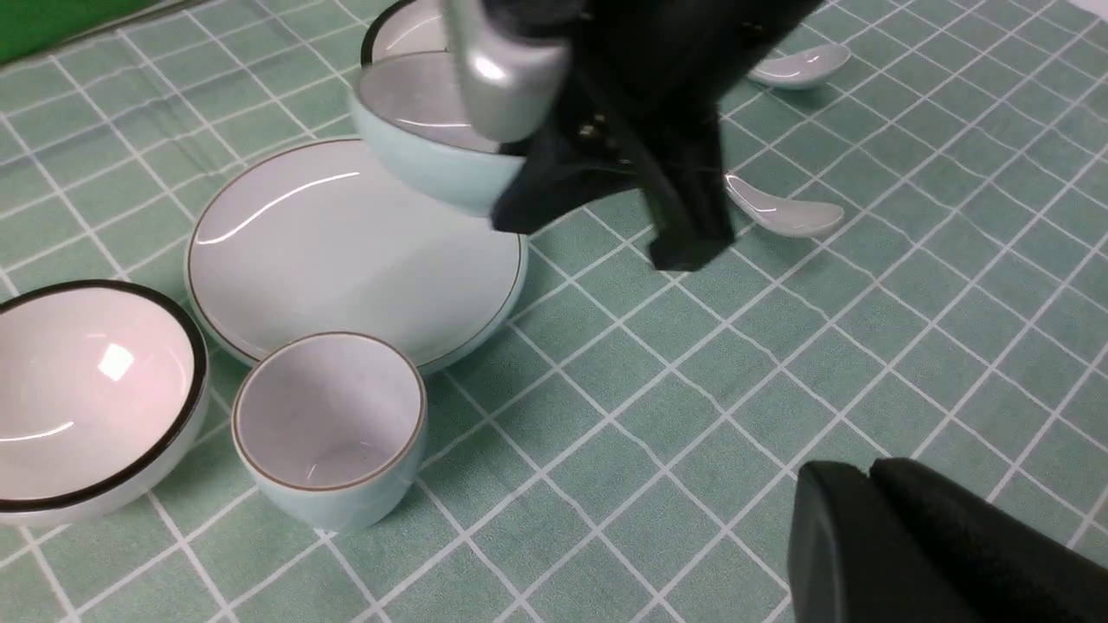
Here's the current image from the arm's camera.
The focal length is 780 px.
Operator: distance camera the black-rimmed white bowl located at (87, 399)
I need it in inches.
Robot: 14.0 in
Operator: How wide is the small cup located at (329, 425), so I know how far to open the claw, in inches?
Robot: 3.0 in
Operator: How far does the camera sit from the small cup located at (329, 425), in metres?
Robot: 0.364 m
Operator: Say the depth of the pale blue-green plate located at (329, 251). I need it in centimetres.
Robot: 44.3 cm
